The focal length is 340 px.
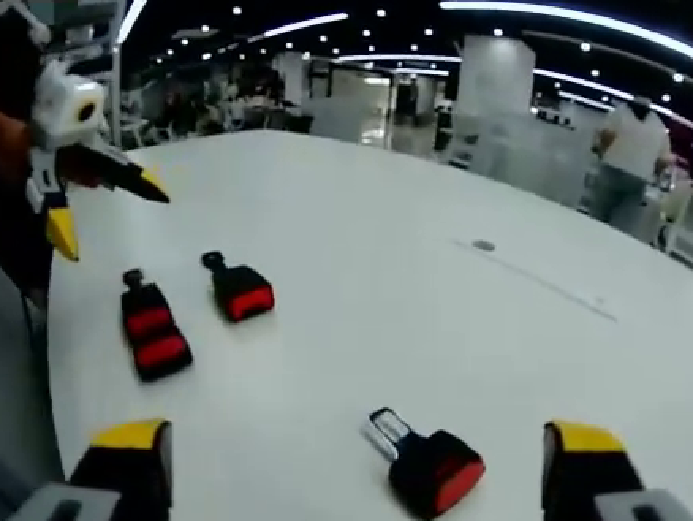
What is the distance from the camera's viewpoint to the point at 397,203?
70.9 cm

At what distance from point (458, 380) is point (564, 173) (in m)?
1.506

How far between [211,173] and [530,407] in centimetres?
91.2

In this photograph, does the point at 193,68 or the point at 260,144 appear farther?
the point at 193,68

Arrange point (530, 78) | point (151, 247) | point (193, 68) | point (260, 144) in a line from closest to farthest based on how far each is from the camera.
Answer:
point (151, 247) → point (260, 144) → point (530, 78) → point (193, 68)

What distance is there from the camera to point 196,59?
517.8 centimetres

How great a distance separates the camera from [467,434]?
0.720ft

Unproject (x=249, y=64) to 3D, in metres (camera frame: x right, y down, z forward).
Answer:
(-1.929, -3.989, 5.707)

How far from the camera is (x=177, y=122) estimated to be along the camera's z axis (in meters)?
4.830

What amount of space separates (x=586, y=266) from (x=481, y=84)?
5.270 meters

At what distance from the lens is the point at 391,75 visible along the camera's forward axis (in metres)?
5.531

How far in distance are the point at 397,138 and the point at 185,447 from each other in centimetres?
616.3

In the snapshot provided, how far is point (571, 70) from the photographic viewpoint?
426.4cm

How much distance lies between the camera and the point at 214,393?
9.23 inches

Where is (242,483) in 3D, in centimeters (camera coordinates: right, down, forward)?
(-6.6, 14.1, 17.1)

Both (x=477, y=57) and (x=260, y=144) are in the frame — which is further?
(x=477, y=57)

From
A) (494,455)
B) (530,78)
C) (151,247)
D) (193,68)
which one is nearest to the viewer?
(494,455)

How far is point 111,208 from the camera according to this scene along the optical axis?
0.597 m

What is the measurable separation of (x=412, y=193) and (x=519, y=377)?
0.576m

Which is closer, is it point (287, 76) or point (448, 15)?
point (448, 15)

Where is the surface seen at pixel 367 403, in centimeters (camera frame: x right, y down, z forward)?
(1.7, 11.1, 24.5)

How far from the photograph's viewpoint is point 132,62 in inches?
171.19

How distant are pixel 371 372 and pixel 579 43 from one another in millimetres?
5960
